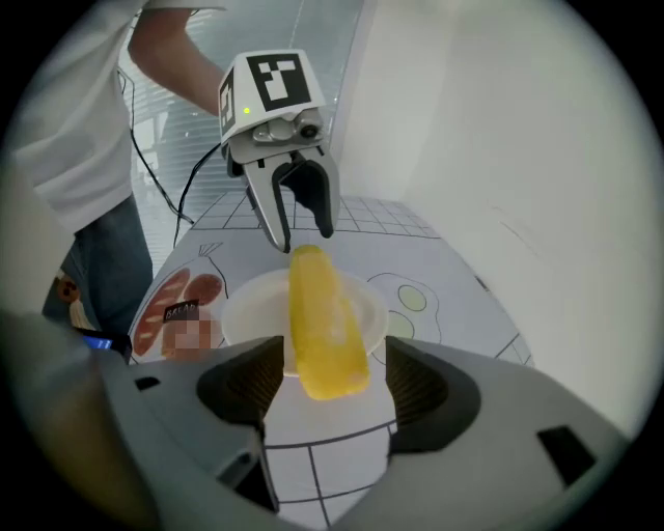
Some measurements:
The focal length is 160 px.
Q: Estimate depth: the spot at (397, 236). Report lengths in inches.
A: 12.7 in
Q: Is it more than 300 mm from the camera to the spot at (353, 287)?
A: nope
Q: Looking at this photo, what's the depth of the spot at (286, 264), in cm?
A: 21.0 cm
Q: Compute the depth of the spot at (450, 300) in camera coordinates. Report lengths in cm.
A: 20.7 cm
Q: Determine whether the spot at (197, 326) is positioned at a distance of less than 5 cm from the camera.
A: nope
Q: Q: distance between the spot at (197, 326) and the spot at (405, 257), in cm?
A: 31.5 cm
